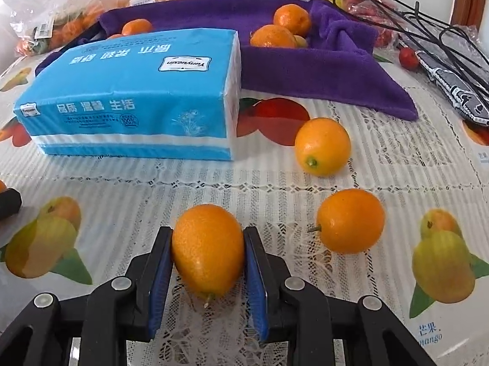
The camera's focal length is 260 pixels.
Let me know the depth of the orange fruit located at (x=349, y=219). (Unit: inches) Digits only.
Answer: 4.0
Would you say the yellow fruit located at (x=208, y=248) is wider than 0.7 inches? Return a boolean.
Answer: True
